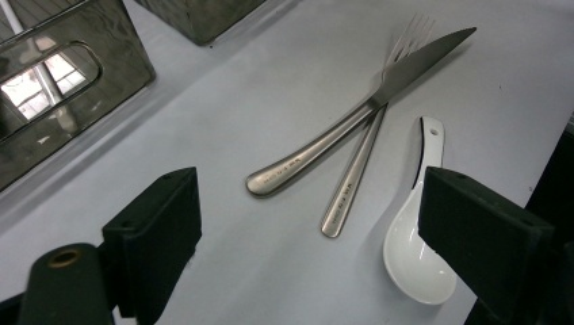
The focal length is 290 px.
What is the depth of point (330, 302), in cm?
16.9
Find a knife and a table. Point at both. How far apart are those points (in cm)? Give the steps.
Knife: pixel (352, 115), depth ~ 22.0 cm
Table: pixel (203, 115), depth ~ 21.7 cm
Gap in the image plane ~ 11.1 cm
Depth gap = 22.0 - 21.7 = 0.3 cm
Straight-line distance = sqrt(gap in the image plane**2 + depth gap**2) = sqrt(11.1**2 + 0.3**2) = 11.1 cm
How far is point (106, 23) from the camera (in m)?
0.170
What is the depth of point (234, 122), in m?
0.216
